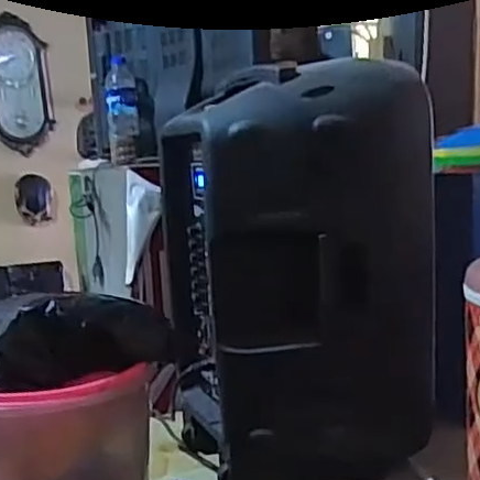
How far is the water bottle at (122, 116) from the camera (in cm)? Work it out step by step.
Endpoints: (118, 55), (126, 164)
True size ≈ 24.9 cm
Size in pixels = √((126 − 118)² + (164 − 55)²) = 109 px
Focal length ≈ 700 px
Depth = focal length × true size / size in pixels = 700 × 24.9 / 109 = 159.9 cm
